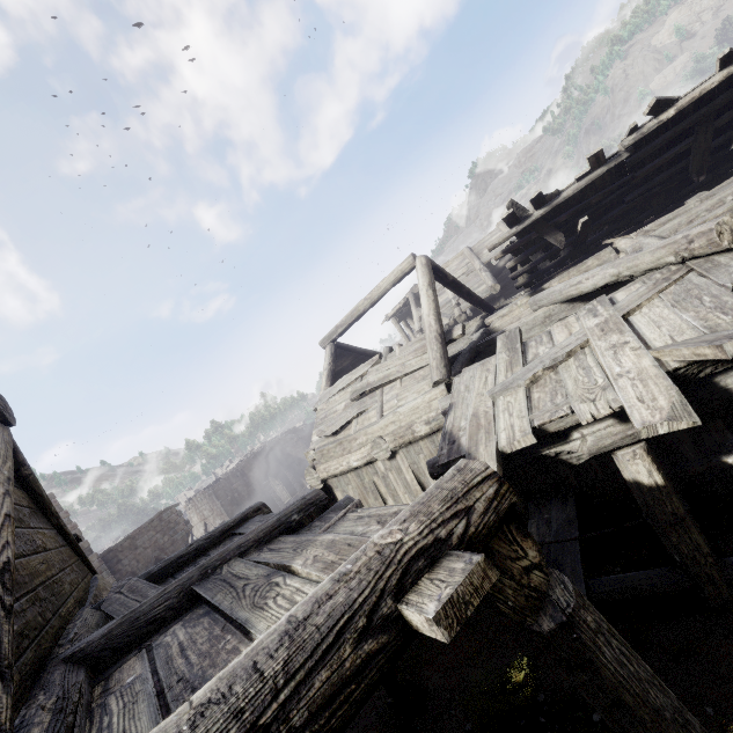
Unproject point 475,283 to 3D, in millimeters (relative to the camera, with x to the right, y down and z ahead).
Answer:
(6126, -4674, 20849)

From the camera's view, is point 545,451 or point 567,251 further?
point 567,251

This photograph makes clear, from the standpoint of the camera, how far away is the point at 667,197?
37.7 feet

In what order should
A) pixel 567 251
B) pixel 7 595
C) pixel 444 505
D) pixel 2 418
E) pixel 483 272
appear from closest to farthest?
pixel 444 505 → pixel 7 595 → pixel 2 418 → pixel 567 251 → pixel 483 272

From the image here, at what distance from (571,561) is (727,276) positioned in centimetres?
453

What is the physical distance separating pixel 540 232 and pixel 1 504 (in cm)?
1279

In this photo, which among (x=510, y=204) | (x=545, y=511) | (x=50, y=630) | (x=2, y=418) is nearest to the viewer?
(x=50, y=630)

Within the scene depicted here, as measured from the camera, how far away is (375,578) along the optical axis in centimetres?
164

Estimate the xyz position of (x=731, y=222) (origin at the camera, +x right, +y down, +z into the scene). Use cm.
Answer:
(475, -187, 483)

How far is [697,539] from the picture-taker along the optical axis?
454cm

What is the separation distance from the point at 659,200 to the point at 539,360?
32.8 ft

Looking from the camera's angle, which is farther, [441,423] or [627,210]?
[627,210]

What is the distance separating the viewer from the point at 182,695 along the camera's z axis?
1.70 meters

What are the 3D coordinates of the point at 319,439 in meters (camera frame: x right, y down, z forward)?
(-1.35, 2.08, 10.54)

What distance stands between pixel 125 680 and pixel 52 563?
3.21 meters

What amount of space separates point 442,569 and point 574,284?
7.68 meters

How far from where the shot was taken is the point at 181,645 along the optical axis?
2.28 meters

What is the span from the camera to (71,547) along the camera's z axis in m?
6.32

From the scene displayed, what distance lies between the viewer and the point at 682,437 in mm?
6231

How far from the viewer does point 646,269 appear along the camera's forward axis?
6.00m

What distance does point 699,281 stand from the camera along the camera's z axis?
16.1 feet

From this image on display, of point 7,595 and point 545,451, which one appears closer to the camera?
point 7,595

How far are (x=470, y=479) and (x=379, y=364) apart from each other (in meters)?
8.17
